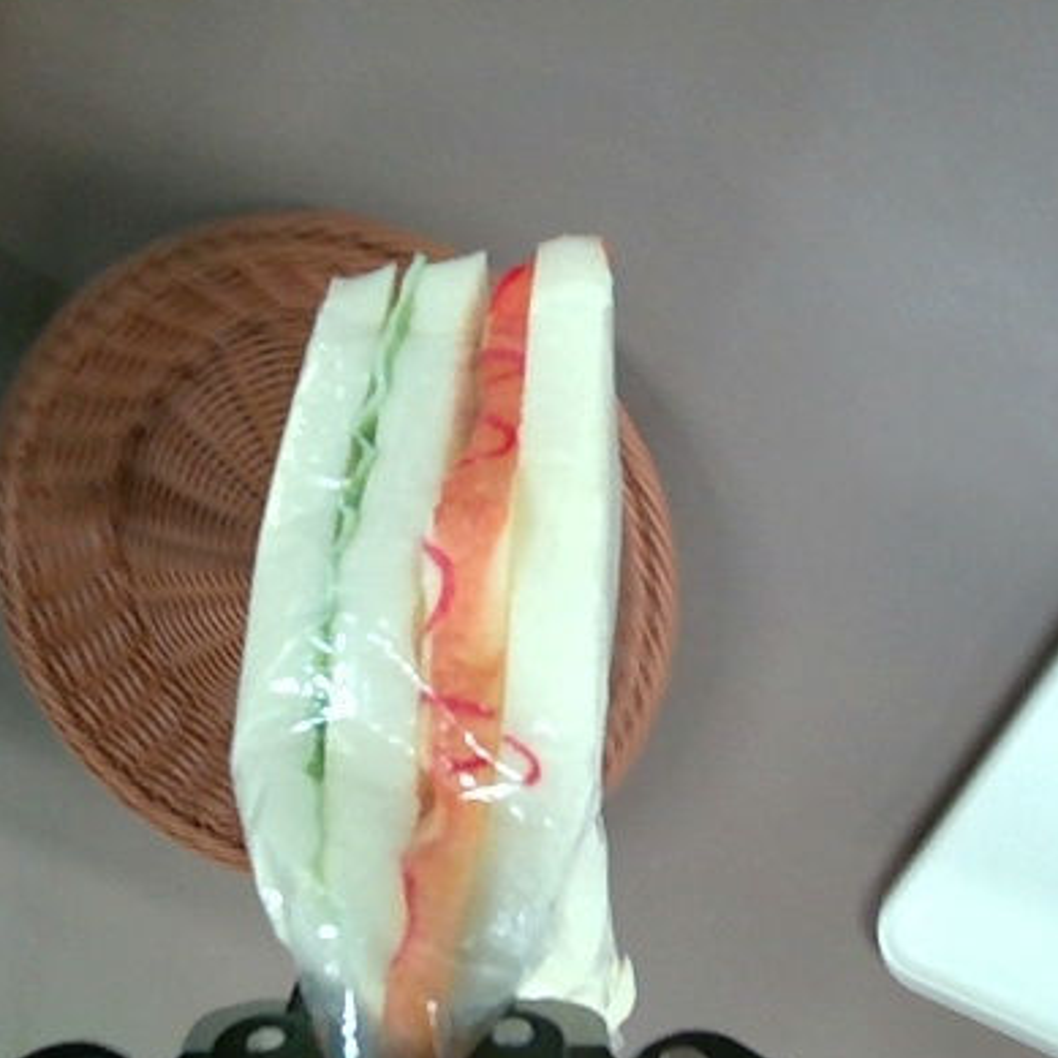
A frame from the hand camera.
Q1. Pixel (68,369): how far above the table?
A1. Its height is 5.2 centimetres.

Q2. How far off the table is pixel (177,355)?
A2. It's 1.9 centimetres up.

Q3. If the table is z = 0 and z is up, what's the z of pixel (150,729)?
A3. Its height is 3.2 centimetres.

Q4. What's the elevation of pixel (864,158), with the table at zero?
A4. Its height is 0.0 centimetres.

